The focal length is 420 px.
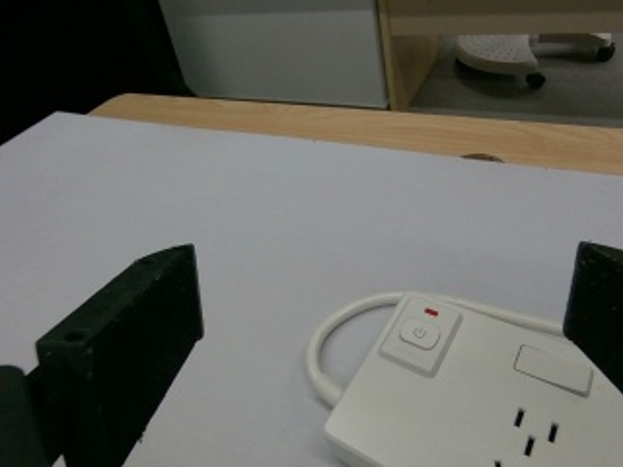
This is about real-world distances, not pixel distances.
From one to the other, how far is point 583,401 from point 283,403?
0.451ft

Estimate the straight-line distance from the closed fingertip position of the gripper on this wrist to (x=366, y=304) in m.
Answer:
0.141

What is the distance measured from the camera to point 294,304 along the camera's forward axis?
264 mm

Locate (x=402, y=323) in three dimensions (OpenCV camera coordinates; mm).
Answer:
(45, 45, 207)

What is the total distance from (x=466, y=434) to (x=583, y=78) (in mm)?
1863

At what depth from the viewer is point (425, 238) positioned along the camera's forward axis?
28.0 cm

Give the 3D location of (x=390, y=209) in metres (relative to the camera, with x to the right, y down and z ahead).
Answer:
(0.059, -0.018, 0.310)

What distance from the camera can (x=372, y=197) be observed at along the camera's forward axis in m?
0.323

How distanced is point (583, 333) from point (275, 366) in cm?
17.5

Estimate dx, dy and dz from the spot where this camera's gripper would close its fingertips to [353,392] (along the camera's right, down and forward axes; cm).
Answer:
(0.1, 6.5, 7.8)

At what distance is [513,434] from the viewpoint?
0.524 ft

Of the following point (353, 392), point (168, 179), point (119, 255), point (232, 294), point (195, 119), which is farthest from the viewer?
point (195, 119)

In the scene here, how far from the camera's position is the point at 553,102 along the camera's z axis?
1.493 m

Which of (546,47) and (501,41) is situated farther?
(546,47)

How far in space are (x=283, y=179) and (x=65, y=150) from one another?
0.290 metres

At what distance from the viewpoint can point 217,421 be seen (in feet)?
0.722

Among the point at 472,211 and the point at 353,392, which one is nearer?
the point at 353,392

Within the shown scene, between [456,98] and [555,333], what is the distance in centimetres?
163.6

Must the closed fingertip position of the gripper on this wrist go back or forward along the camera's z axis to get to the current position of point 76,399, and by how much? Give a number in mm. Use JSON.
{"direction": "back", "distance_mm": 49}

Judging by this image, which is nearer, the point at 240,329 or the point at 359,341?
the point at 359,341

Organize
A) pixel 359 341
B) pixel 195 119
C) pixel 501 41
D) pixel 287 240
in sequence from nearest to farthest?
pixel 359 341
pixel 287 240
pixel 195 119
pixel 501 41

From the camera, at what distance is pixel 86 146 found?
0.493 metres

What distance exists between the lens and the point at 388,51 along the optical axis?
1374 mm

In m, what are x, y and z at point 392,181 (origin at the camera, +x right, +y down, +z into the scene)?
(0.065, -0.041, 0.332)

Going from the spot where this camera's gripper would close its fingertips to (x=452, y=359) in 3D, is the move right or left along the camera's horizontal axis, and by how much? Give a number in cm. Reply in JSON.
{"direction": "right", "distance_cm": 4.6}

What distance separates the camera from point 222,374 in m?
0.240

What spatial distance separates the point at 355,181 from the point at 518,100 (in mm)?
1507
